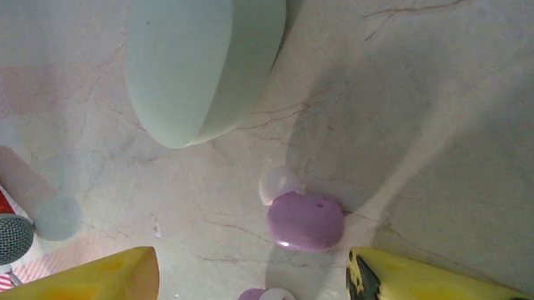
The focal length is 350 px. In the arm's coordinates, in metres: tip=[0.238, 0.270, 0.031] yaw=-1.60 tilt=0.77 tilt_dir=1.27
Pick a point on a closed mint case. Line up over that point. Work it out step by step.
Closed mint case: pixel (202, 30)
Where the gripper would land: (278, 247)
Offset right in the image ≈ -0.008 m
Offset up in the image ≈ 0.060 m
Image right, in the arm's axes = (cos(yaw), sin(yaw)) = (cos(-1.60), sin(-1.60)) = (-0.029, -1.000)
Image up, in the arm's axes = (-sin(yaw), cos(yaw)) = (1.000, -0.029)
Move = offset right · image right + offset up · image up = -0.008 · (-0.029, -1.000) + 0.060 · (1.000, -0.029) = (0.060, 0.006) m
Goal = tip + move = (0.238, 0.270) + (0.060, 0.006) = (0.298, 0.276) m
Distance to move = √(0.060² + 0.006²) = 0.060 m
Lined up before the move (within 0.02 m)? 0.060 ≥ 0.02, so no
